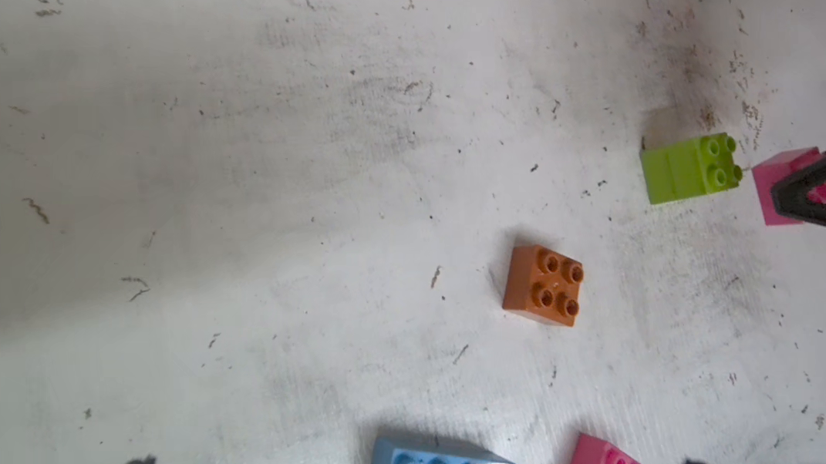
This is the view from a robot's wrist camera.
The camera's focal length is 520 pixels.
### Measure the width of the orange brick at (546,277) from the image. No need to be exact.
Something like 36 mm.

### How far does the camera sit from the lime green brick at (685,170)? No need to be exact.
Close to 310 mm.

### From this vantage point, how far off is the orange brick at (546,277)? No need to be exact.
Somewhere near 256 mm.

